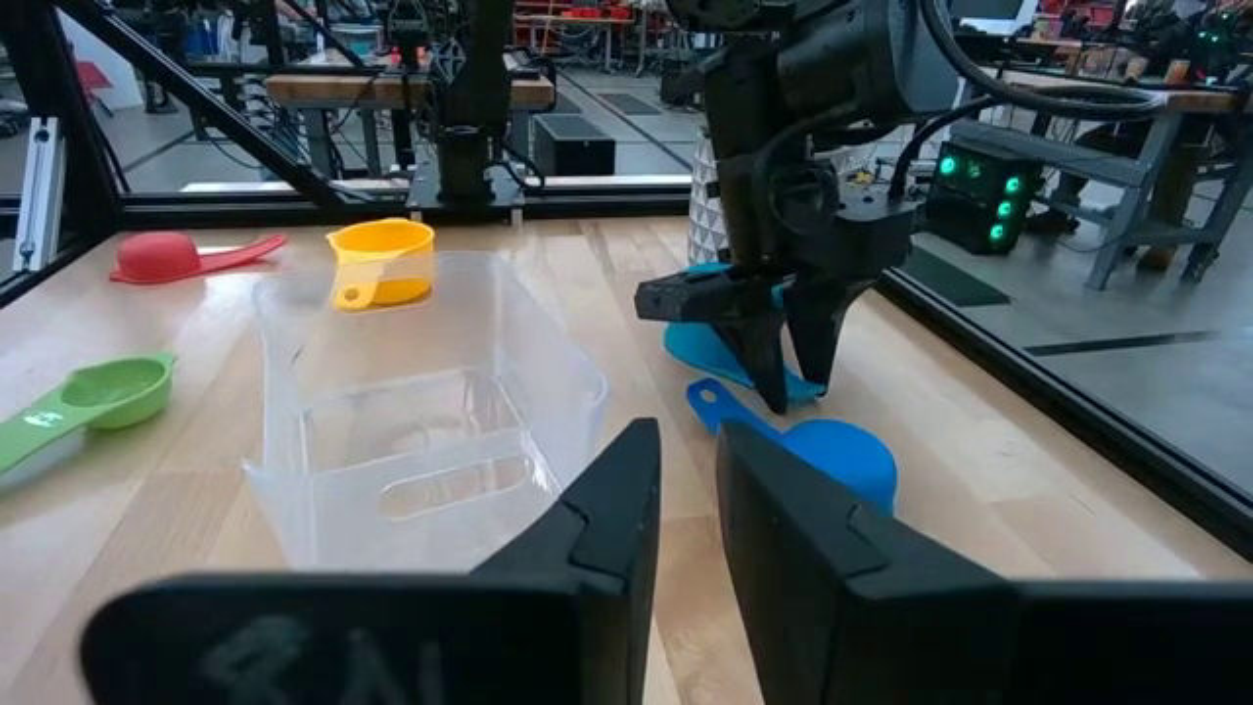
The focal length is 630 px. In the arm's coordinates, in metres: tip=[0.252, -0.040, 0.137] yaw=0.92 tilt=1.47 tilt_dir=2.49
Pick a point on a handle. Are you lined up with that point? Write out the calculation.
Handle: at (715, 404)
Where the gripper would land, going straight down: below the image
Offset right in the image ≈ 0.049 m
Offset up in the image ≈ 0.241 m
Image right, in the arm's axes = (cos(yaw), sin(yaw)) = (cos(0.92), sin(0.92)) = (0.606, 0.796)
Image up, in the arm's axes = (-sin(yaw), cos(yaw)) = (-0.796, 0.606)
Move = offset right × image right + offset up × image up = 0.049 × (0.606, 0.796) + 0.241 × (-0.796, 0.606) = (-0.162, 0.185) m
Goal = tip + move = (0.252, -0.040) + (-0.162, 0.185) = (0.090, 0.145) m
Distance to move = √((-0.162)² + 0.185²) = 0.246 m
Lined up (within 0.02 m)? 0.246 ≥ 0.02, so no
